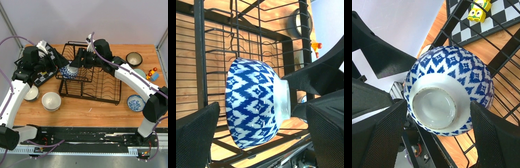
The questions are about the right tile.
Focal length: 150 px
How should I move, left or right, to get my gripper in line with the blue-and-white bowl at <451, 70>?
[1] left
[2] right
[2] right
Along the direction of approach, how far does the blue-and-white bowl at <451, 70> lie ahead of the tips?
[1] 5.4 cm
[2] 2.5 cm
[2] 2.5 cm
